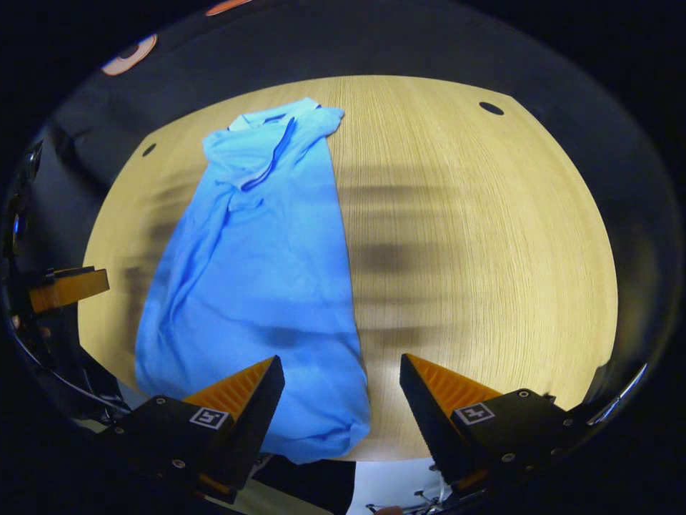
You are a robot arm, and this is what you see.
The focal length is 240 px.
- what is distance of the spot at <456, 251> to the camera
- about 211 mm
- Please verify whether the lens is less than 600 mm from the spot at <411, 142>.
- yes
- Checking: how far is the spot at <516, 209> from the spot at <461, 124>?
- about 194 mm
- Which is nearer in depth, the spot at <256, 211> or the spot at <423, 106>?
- the spot at <256, 211>
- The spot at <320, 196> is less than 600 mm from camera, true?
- yes
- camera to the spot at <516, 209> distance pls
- about 219 mm
